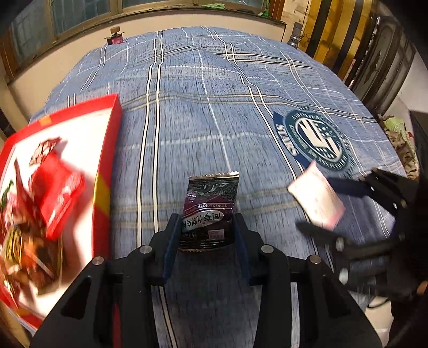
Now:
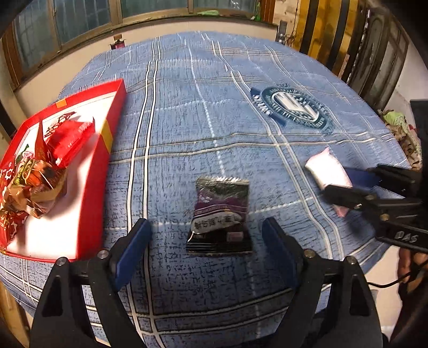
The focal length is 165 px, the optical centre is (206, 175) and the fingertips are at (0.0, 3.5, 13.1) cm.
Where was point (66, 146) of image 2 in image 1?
[53, 211]
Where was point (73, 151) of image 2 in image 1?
[63, 217]
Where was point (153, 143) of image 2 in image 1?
[162, 202]
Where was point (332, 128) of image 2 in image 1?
[352, 168]
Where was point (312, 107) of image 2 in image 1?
[334, 140]
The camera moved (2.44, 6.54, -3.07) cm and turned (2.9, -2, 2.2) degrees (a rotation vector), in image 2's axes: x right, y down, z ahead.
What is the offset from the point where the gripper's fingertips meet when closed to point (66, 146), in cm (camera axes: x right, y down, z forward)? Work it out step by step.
Same point in image 1: (53, 211)
Lens distortion: too large to triangulate
Estimated depth ≈ 12.0 cm
Right of the camera ≈ -14.1 cm
Down from the camera ≈ -2.9 cm
Offset = (right, down, depth) − fingertips = (-14.1, -2.9, 12.0) − (0.0, 3.5, 13.1) = (-14.1, -6.4, -1.1) cm
If I closed now, would that point be between the fingertips? no
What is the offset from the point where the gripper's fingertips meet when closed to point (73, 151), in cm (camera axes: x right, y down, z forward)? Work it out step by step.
Same point in image 1: (63, 217)
Lens distortion: too large to triangulate
Estimated depth ≈ 12.4 cm
Right of the camera ≈ -13.3 cm
Down from the camera ≈ -2.4 cm
Offset = (right, down, depth) − fingertips = (-13.3, -2.4, 12.4) − (0.0, 3.5, 13.1) = (-13.3, -5.9, -0.7) cm
If I closed now, would that point be between the fingertips? no
